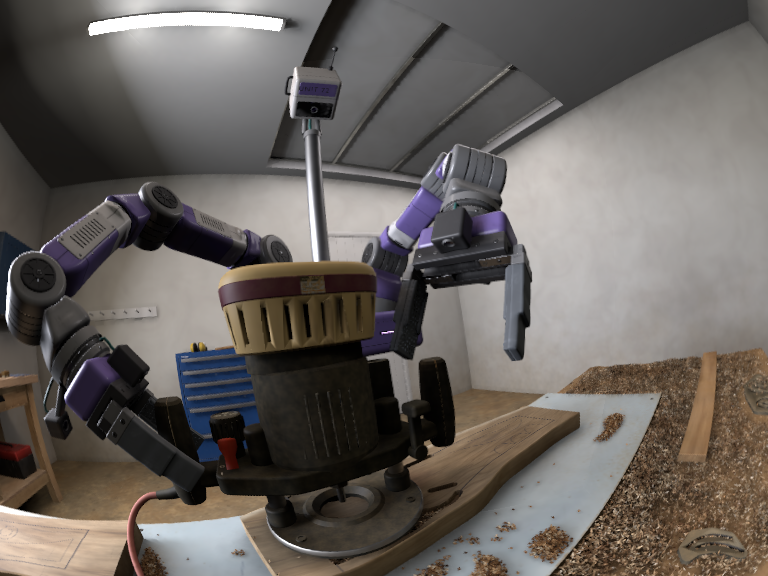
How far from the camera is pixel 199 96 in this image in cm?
147.6

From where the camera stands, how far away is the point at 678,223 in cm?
142.3

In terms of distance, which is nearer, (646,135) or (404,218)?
(404,218)

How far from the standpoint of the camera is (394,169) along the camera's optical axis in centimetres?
336.8

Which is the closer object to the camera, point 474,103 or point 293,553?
point 293,553

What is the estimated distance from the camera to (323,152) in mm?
2781

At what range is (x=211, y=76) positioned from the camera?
134.5 centimetres

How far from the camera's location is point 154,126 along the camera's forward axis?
156.1 centimetres

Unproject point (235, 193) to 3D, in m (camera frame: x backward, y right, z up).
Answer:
(-2.581, -1.483, 0.944)

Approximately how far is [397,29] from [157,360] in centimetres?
314.9

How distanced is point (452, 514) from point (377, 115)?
9.011 feet

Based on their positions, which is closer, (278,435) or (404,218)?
(278,435)

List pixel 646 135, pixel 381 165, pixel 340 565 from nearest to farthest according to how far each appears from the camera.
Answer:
pixel 340 565
pixel 646 135
pixel 381 165

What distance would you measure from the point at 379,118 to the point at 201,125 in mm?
1549

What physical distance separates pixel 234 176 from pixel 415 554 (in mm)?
3184

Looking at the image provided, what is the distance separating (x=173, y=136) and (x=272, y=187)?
1193 millimetres

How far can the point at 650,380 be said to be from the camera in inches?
17.21

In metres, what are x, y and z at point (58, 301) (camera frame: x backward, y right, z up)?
(-0.148, -0.295, -0.012)

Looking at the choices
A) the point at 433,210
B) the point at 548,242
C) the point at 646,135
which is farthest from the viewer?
the point at 548,242

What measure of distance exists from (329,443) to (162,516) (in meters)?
1.911

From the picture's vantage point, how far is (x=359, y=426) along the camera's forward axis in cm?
23.2

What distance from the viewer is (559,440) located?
35.5cm

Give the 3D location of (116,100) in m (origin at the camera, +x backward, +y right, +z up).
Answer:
(-1.133, -1.869, 1.310)
